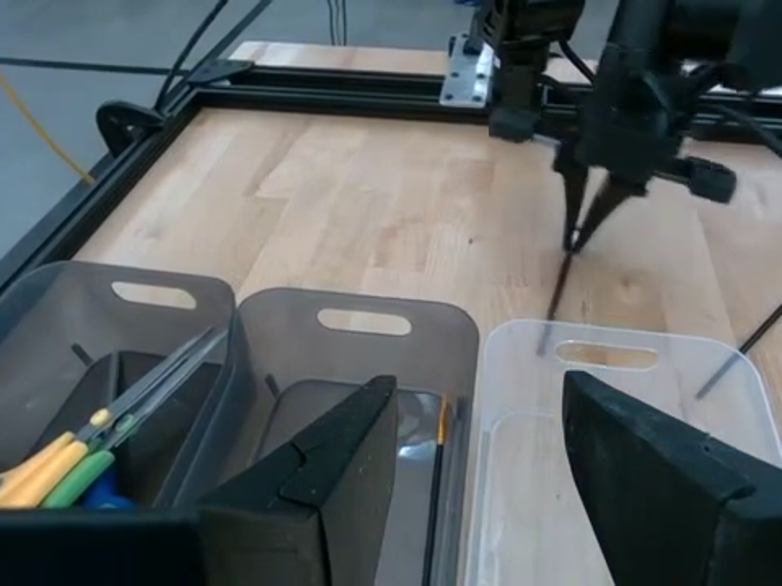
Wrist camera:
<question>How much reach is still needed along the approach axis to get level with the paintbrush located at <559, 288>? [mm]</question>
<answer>About 293 mm.</answer>
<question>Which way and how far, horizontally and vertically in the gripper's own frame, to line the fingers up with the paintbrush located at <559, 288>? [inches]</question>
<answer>Right by 3.6 in, down by 3.1 in.</answer>
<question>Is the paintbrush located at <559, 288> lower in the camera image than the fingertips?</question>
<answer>No.</answer>
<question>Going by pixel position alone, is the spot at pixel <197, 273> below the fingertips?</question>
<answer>No.</answer>
